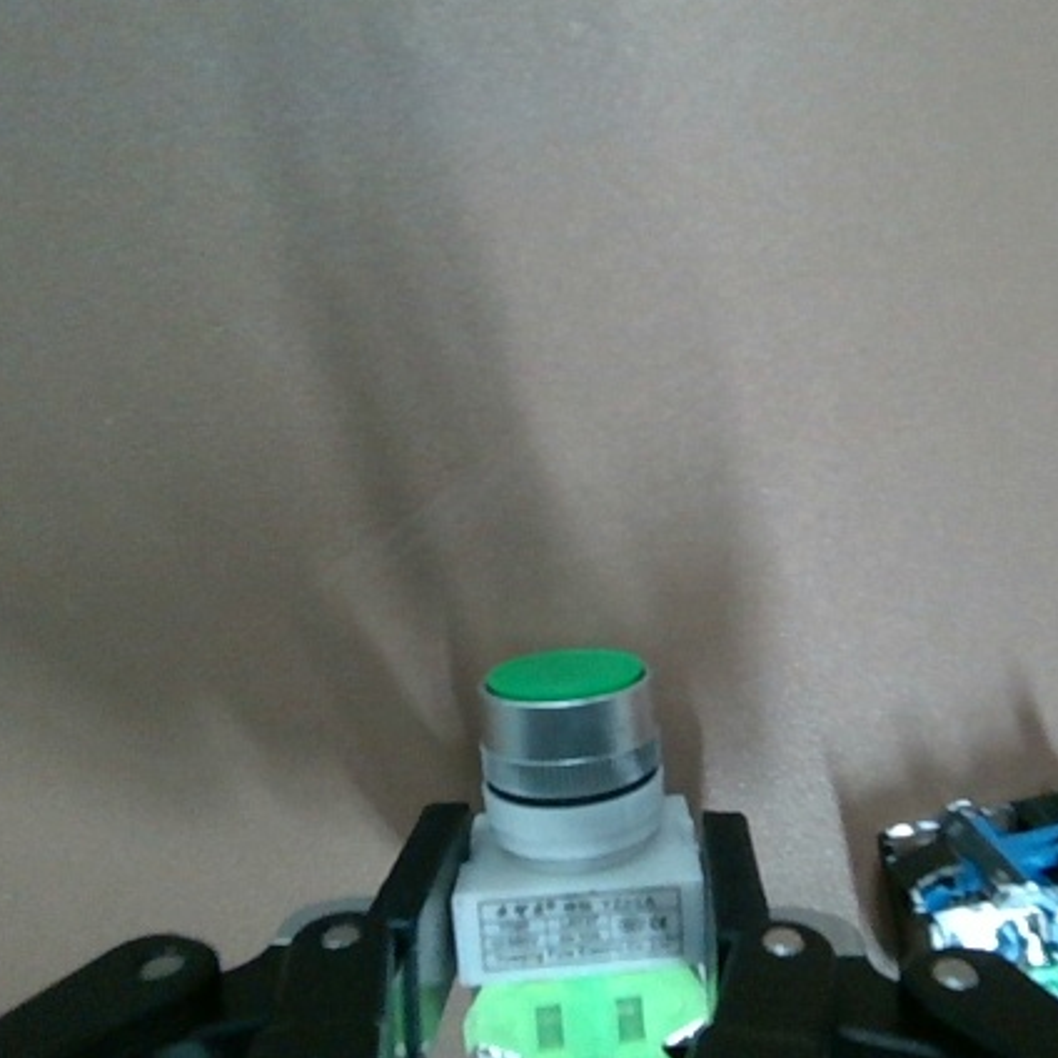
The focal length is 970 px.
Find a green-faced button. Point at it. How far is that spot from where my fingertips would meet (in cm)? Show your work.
Where the fingertips would meet: at (586, 918), depth ≈ 16.4 cm
Green-faced button: at (547, 677), depth ≈ 14.0 cm
Ahead = object depth - fingertip depth = 14.0 - 16.4 = -2.4 cm
Right of the fingertips ≈ -0.4 cm
Down from the fingertips ≈ -4.4 cm
Total distance = sqrt(ahead^2 + right^2 + down^2) = sqrt((-2.4)^2 + (-0.4)^2 + (-4.4)^2) = 5.0 cm
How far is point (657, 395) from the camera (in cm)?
15.2
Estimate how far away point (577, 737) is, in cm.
12.9
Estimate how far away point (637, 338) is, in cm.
15.0
